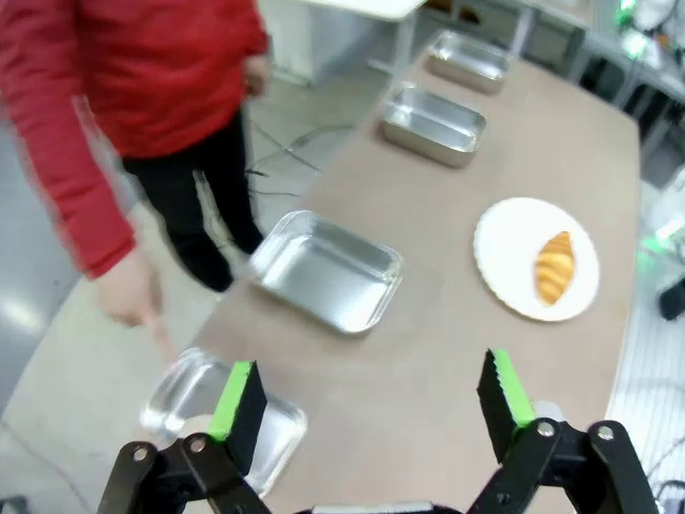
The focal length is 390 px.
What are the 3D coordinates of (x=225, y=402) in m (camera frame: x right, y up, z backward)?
(-0.038, -0.044, -0.115)

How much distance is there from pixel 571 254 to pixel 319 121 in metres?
1.68

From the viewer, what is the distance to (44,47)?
0.31m

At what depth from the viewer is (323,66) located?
210.7 centimetres

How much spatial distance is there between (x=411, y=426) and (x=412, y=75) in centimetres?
71.6

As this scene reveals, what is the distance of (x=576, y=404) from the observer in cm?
46.9

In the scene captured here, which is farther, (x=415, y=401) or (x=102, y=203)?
(x=415, y=401)

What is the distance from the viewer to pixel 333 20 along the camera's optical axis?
1.94 meters

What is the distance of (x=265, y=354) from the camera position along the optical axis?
507 millimetres

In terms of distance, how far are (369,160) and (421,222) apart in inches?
5.99

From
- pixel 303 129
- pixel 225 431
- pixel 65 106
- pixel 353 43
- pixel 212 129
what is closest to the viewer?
pixel 225 431

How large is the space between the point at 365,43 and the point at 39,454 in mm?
3005

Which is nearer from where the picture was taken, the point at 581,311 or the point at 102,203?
the point at 102,203

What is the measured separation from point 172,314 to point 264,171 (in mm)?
792

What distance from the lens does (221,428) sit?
0.333 ft

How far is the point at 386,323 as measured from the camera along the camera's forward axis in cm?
53.1

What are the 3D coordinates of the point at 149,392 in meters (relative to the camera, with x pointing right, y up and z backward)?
(-0.749, -0.501, -1.321)

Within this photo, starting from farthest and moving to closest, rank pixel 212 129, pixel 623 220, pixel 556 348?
pixel 212 129 → pixel 623 220 → pixel 556 348

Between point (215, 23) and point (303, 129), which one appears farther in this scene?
point (303, 129)

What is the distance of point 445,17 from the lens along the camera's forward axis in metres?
2.71

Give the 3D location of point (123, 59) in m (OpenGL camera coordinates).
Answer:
(-0.347, 0.321, -0.486)

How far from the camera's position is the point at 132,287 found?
1.396 feet

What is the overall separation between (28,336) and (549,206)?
205.9cm
